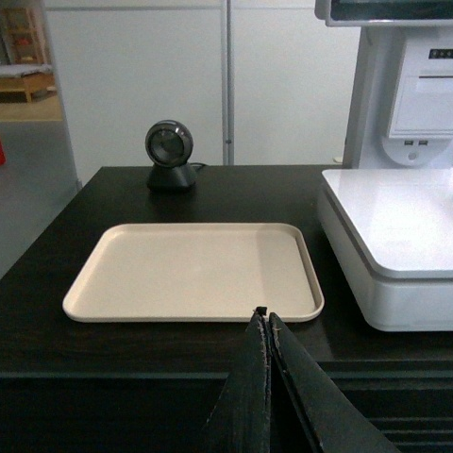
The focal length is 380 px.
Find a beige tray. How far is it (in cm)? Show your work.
Position in the image: (148, 273)
Edges: (80, 272), (313, 272)
Size in the image = 313 - 80 = 233 px
Actual size ≈ 29.8 cm
Depth = focal length × actual size / size in the image = 380 × 29.8 / 233 = 48.6 cm
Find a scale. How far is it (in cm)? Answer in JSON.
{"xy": [406, 99], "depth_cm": 57.7}
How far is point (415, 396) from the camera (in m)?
0.38
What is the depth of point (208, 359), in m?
0.38
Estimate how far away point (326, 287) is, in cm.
46.9
